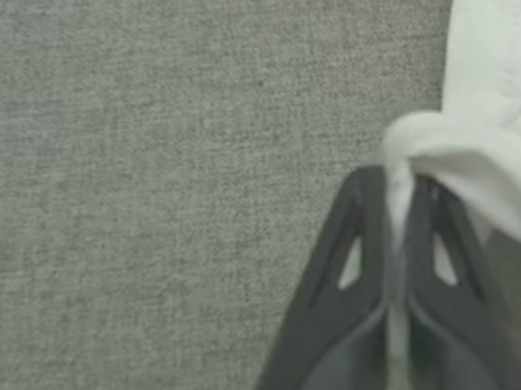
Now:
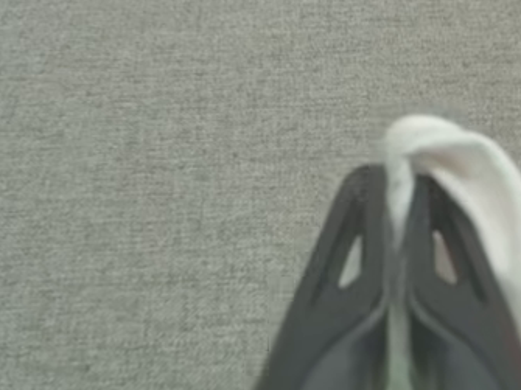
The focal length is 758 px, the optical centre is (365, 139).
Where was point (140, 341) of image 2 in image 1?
[302, 59]
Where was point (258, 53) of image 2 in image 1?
out of view
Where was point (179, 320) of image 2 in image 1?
[337, 40]
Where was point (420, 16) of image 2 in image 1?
out of view
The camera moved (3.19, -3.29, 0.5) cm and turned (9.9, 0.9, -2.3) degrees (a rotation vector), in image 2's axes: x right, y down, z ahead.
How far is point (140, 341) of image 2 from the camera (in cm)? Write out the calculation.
Match in image 1: (302, 59)
Lens distortion: small
Corrected for the turn = (302, 59) rotated by (-9.9, -0.9, 2.3) degrees = (291, 188)
Shift in y = 188 - 341 = -153 px
Pixels from centre = 188 - 139 = 49 px
Depth = (focal length * move down - pixels from centre * move ahead) / shift = (758 * (-3.29) - 49 * 0.5) / (-153) = (-2493.82 - 24.5) / (-153) = -2518.32 / (-153) = 16.5 cm
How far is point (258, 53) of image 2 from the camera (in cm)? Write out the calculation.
Match in image 1: out of view, so can't triangulate
Estimated depth ≈ 21.9 cm
